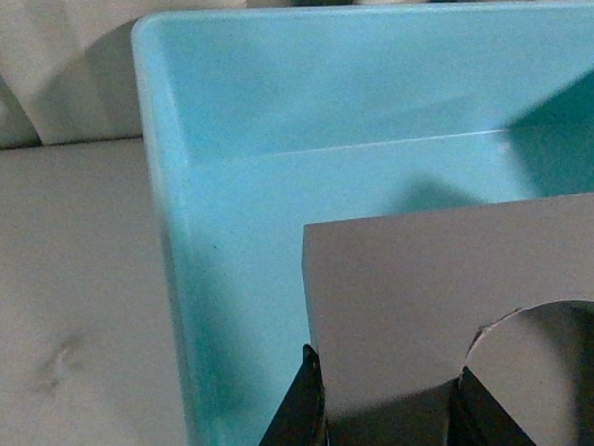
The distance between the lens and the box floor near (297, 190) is 0.31m.
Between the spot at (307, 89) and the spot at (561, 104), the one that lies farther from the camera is the spot at (561, 104).
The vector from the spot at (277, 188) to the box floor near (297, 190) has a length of 0.01m.
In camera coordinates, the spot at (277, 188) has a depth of 0.31m.
